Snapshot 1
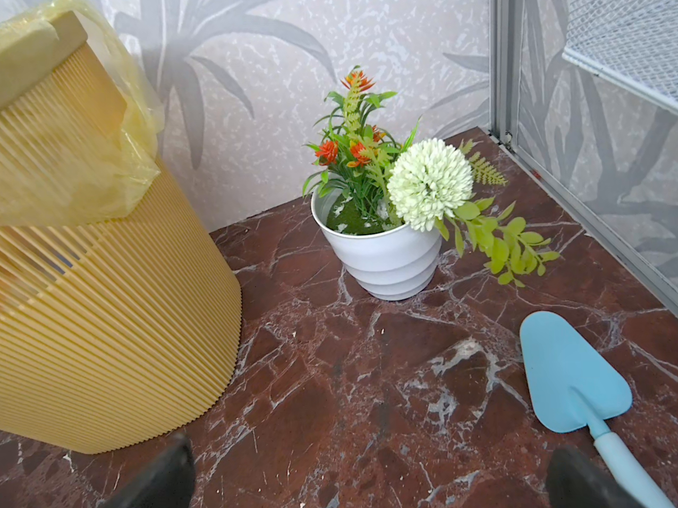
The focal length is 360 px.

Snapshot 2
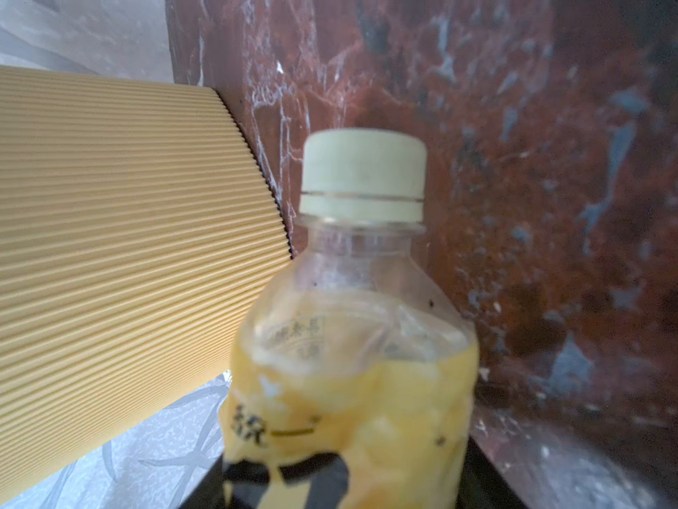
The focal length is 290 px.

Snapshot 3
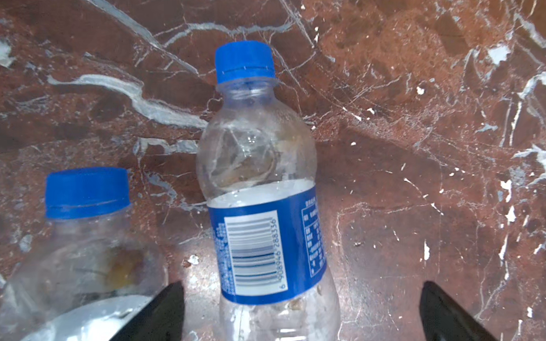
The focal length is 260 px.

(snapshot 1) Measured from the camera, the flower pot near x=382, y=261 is 32.5 centimeters away.
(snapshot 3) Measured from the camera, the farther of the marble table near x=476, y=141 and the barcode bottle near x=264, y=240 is the marble table.
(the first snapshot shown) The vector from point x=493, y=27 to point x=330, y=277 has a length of 39.2 centimeters.
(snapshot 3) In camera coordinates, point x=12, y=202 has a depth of 16.0 centimeters.
